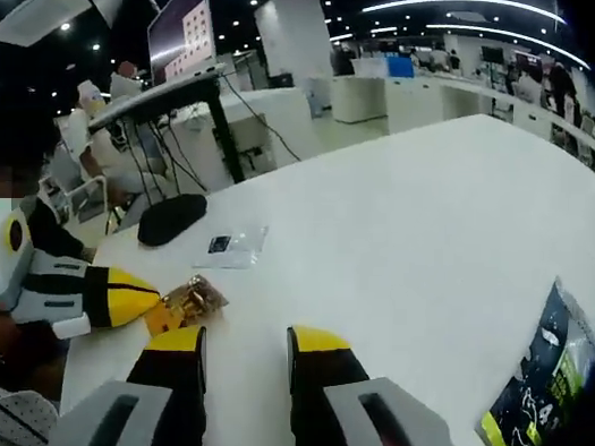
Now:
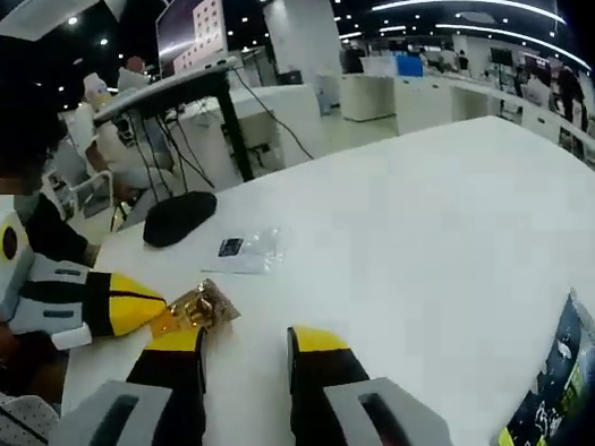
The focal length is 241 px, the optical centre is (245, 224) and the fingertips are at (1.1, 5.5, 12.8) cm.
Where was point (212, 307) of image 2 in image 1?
[203, 299]
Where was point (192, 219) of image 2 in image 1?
[183, 219]
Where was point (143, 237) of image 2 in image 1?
[137, 237]
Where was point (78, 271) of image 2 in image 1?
[78, 265]
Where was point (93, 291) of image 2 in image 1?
[92, 283]
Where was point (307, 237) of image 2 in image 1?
[292, 233]
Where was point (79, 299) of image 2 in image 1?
[80, 290]
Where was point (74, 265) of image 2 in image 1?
[73, 260]
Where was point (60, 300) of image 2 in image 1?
[61, 291]
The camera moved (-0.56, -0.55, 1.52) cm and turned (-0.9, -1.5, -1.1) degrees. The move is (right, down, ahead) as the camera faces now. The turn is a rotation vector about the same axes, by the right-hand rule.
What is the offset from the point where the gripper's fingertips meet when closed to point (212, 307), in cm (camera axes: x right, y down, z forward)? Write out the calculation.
In image 1: (203, 299)
Lens distortion: small
Corrected for the turn = (203, 299) rotated by (0.9, 1.5, 1.1) degrees = (208, 294)
Shift in y = 294 - 307 = -13 px
Pixels from centre = 294 - 224 = 70 px
Depth = (focal length × move down - pixels from centre × move ahead) / shift = (241 × (-0.55) - 70 × 1.52) / (-13) = (-132.55 - 106.4) / (-13) = -238.95 / (-13) = 18.4 cm
Right of the camera ≈ -2.7 cm
Down from the camera ≈ 6.6 cm
Offset = (right, down, depth) - fingertips = (-2.7, 6.6, 18.4) - (1.1, 5.5, 12.8) = (-3.8, 1.1, 5.6) cm
Between the fingers? no
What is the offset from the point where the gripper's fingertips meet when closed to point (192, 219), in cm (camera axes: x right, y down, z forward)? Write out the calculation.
In image 1: (183, 219)
Lens distortion: small
Corrected for the turn = (183, 219) rotated by (0.9, 1.5, 1.1) degrees = (190, 214)
Shift in y = 214 - 219 = -5 px, too small to triangulate
Depth ≈ 28.1 cm
Right of the camera ≈ -6.4 cm
Down from the camera ≈ -0.7 cm
Offset = (right, down, depth) - fingertips = (-6.4, -0.7, 28.1) - (1.1, 5.5, 12.8) = (-7.5, -6.2, 15.3) cm
Between the fingers? no
